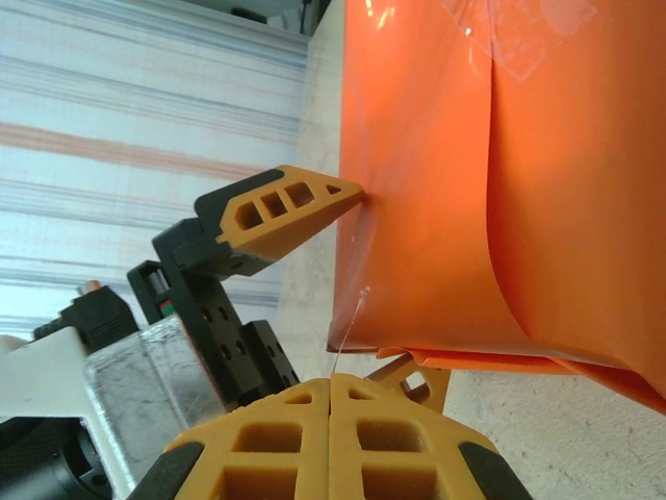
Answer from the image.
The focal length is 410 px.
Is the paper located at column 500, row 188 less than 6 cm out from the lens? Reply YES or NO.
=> NO
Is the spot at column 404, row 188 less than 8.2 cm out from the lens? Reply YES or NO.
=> NO
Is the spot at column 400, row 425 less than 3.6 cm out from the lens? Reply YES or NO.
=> NO
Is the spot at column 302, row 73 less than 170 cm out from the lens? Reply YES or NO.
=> YES
